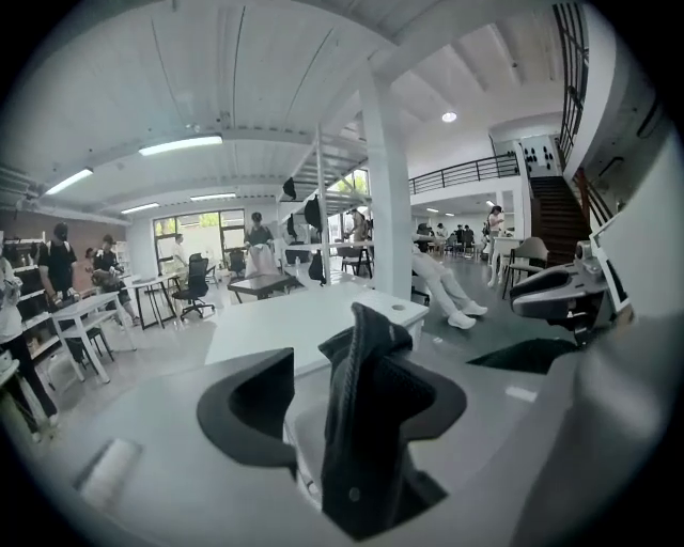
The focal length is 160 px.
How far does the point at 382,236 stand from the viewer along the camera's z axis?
123.5 centimetres

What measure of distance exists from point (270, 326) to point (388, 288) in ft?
3.103

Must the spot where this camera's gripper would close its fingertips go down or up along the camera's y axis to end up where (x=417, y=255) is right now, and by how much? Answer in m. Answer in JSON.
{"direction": "up", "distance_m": 0.203}

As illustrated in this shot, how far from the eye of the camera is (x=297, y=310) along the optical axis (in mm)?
725

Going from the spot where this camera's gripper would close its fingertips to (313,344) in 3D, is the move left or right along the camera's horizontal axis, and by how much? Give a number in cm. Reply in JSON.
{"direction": "left", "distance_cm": 8.4}

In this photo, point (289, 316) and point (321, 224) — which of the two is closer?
point (289, 316)

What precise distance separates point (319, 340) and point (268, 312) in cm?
34.4

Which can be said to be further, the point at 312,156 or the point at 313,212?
the point at 312,156

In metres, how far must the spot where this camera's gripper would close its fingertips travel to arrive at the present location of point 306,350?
0.388

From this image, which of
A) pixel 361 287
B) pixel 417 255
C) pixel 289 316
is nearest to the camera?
pixel 289 316

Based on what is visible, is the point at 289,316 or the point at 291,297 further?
the point at 291,297

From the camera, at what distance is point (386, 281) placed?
49.83 inches

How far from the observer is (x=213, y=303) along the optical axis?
2.882 m

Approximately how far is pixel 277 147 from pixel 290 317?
3.239 meters

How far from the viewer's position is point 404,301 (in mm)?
721

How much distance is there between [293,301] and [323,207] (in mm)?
699

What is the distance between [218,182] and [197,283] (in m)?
2.500

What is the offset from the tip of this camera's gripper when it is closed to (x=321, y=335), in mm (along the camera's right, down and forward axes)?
(-65, 165, 402)

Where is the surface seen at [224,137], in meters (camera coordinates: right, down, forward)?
(-1.658, -1.955, 1.652)

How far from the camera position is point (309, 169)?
156.1cm

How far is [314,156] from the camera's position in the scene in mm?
1319

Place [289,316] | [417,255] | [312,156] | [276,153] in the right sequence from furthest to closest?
1. [276,153]
2. [417,255]
3. [312,156]
4. [289,316]

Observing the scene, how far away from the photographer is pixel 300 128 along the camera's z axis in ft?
6.687

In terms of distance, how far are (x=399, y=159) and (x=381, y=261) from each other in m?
0.850

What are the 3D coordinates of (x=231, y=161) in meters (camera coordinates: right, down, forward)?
(-2.186, -2.227, 2.563)

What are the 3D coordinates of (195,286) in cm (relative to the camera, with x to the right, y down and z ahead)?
(-270.1, 30.9, 244.2)

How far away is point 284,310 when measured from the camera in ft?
2.404
